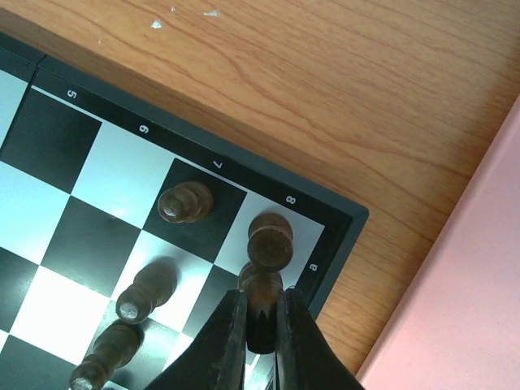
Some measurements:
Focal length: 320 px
1. Based on this photo, what's the distance between the pawn at 154,284 and the chessboard at 91,154 in cm?
5.7 centimetres
2. The pawn at 154,284 — how wide is it in reality in cm?
1.2 centimetres
3. the depth at the pawn at 154,284 in cm?
11.2 centimetres
